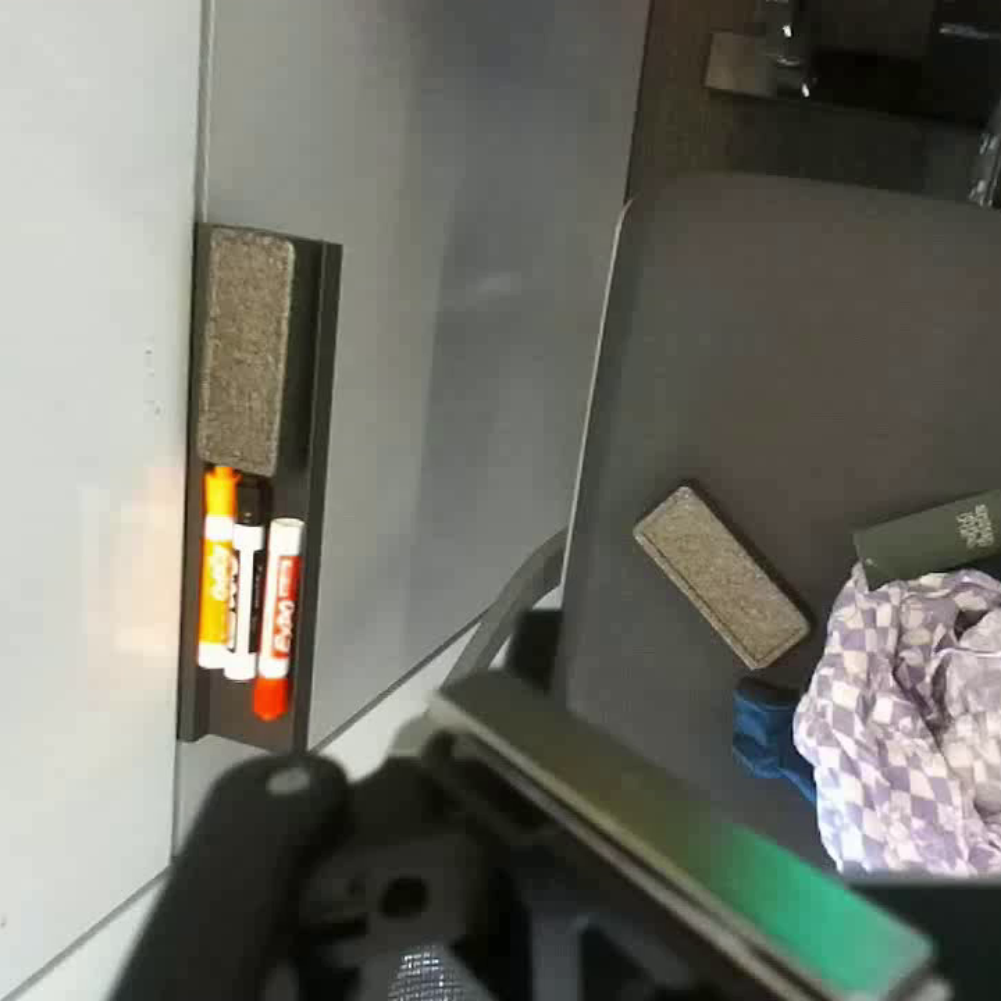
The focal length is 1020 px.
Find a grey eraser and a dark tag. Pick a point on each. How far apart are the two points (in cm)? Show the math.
Grey eraser: pixel (725, 573), depth ≈ 66.7 cm
Dark tag: pixel (933, 538), depth ≈ 64.6 cm
Offset across the image ≈ 13.2 cm
Depth offset = 66.7 − 64.6 = 2.1 cm
Straight-line distance = √(offset across the image² + depth offset²) = √(13.2² + 2.1²) = 13.4 cm
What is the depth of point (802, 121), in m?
1.277
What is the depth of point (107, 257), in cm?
47.9
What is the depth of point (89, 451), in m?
0.495
